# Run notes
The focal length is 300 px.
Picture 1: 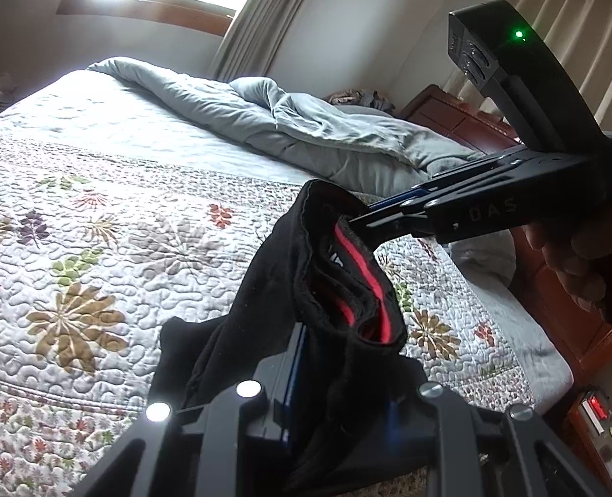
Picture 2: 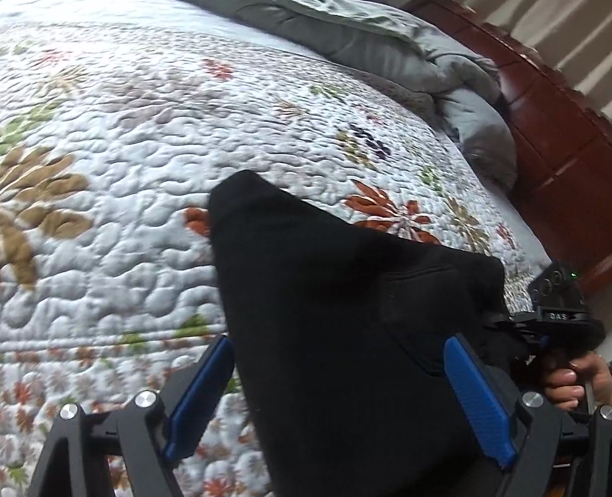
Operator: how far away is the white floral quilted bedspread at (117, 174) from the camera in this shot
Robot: about 7.9 in
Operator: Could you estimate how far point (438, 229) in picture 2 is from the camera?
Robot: about 15.8 in
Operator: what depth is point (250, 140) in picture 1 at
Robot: about 40.3 in
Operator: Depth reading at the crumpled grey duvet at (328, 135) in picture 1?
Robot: about 39.0 in
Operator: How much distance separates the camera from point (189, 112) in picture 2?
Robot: about 11.5 in
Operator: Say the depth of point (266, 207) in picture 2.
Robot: about 9.2 in
